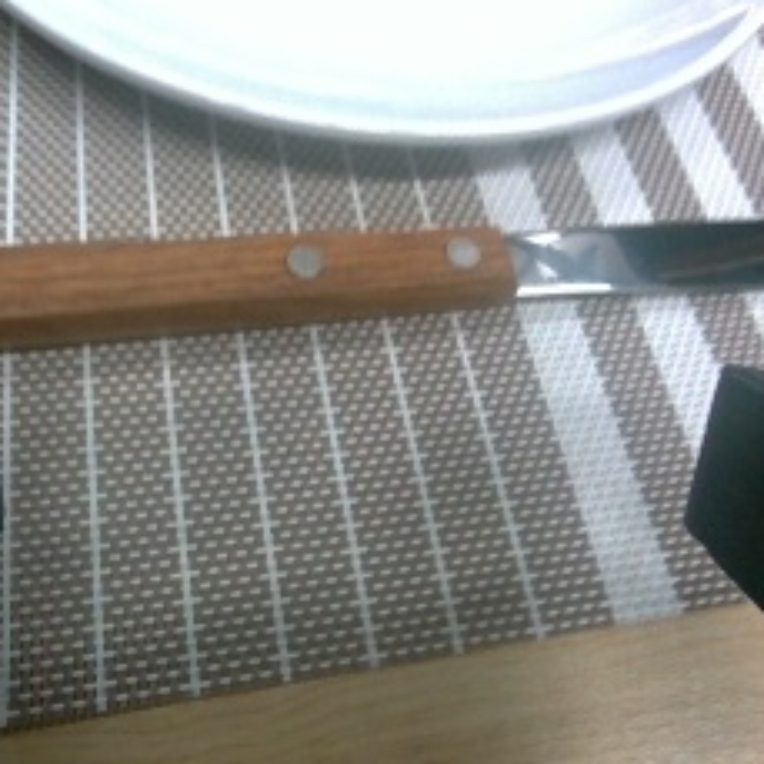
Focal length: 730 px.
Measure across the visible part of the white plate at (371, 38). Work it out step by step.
True size: about 12.3 cm
Edge pixels: (75, 53), (732, 53)
Size in the image = 732 - 75 = 657 px
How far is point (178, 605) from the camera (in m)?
0.105
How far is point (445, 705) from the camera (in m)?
0.102
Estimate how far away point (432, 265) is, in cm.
12.1
